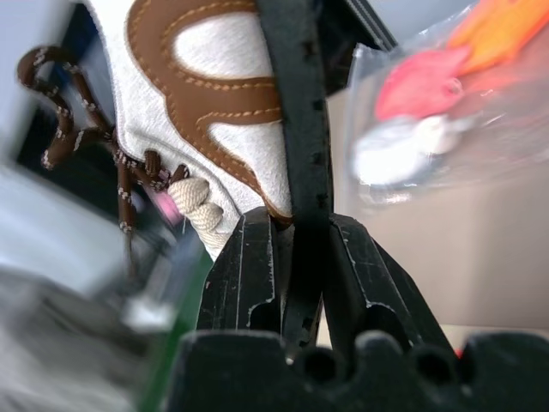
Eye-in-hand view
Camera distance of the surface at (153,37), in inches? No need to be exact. About 3 inches
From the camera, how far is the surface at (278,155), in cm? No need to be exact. About 8 centimetres
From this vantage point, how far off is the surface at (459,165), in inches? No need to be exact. About 12 inches
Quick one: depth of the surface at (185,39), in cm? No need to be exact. About 7 centimetres
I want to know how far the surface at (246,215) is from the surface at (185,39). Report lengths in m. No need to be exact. About 0.04 metres
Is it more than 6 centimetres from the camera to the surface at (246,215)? Yes
